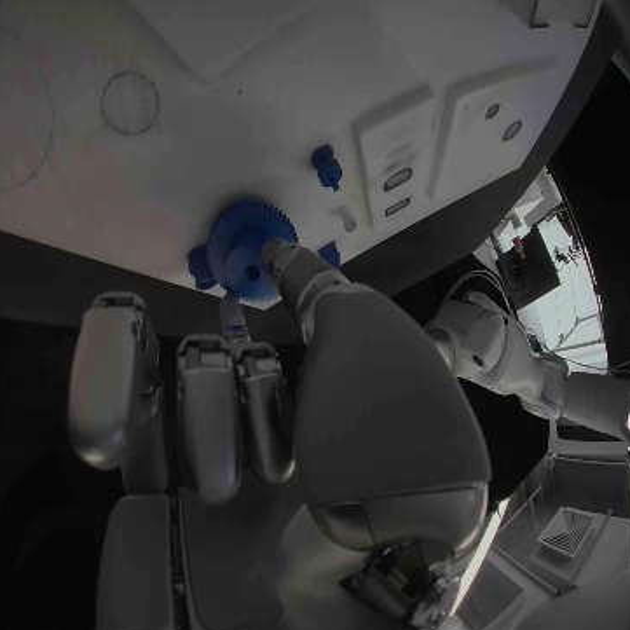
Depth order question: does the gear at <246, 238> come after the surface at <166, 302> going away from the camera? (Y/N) N
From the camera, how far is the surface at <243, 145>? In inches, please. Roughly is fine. 4 inches
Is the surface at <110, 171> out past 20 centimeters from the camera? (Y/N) N
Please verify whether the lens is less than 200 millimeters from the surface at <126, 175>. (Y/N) Y
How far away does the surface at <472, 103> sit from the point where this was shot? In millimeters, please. 112 millimeters
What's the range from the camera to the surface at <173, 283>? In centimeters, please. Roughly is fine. 17 centimeters
